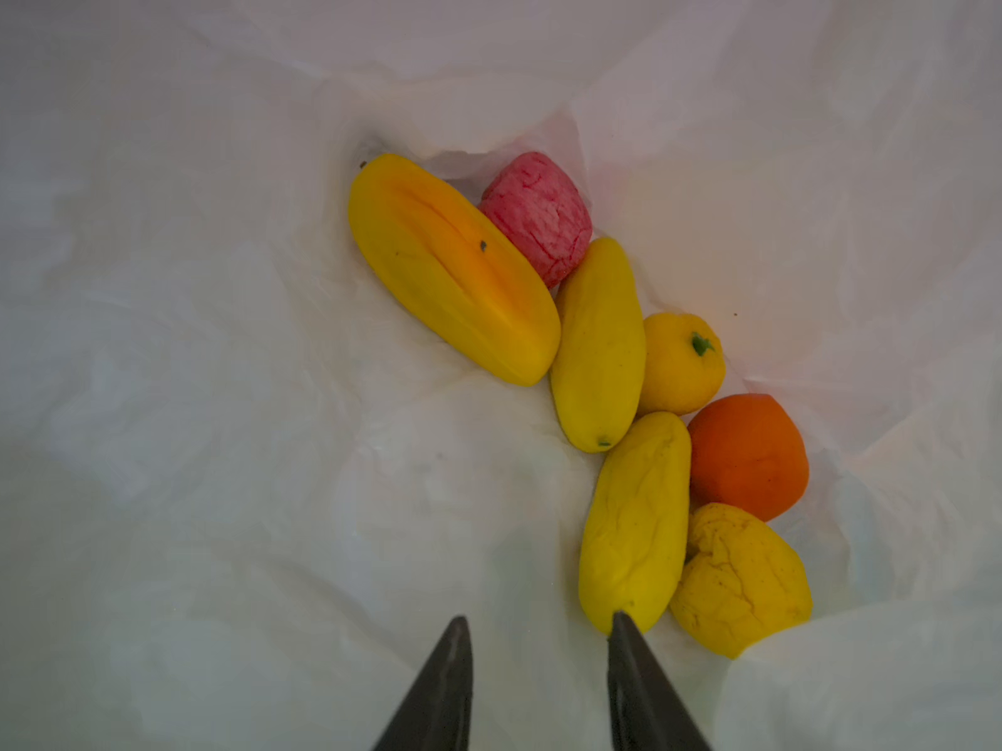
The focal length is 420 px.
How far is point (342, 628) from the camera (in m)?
0.154
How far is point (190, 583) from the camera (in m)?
0.136
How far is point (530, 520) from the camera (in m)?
0.212
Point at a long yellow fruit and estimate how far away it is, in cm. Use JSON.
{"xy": [637, 521], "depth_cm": 19.5}
